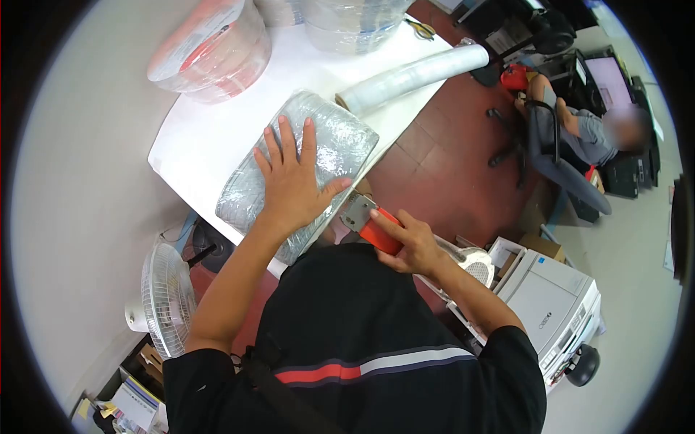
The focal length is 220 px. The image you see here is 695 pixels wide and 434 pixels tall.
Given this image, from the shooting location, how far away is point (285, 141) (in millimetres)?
315

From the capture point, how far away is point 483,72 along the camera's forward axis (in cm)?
112.7

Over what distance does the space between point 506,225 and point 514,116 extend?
34.53 inches

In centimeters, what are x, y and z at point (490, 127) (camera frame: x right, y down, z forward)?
(98.8, -71.8, 122.5)

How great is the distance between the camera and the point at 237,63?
0.350 meters

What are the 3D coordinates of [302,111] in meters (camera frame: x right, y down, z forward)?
(-0.079, -0.189, 0.317)

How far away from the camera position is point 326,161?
0.339 metres

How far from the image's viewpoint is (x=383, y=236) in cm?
37.2

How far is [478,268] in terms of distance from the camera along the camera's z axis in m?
0.991

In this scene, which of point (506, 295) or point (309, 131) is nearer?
point (309, 131)

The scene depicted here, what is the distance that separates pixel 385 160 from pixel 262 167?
1.045 metres

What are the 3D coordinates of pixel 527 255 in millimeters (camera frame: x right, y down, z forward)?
(1074, 164, 1026)

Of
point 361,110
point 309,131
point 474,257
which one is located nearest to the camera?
point 309,131

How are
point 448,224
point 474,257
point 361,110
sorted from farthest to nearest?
point 448,224 > point 474,257 > point 361,110

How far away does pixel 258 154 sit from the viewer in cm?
32.5

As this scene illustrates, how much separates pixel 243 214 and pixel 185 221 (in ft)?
3.144

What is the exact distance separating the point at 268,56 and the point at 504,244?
173.9 cm

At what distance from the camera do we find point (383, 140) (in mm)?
524

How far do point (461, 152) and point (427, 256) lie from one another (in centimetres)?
121.3

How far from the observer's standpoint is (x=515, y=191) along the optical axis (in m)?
1.350

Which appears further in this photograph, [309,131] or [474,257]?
[474,257]

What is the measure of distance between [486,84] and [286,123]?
1663mm
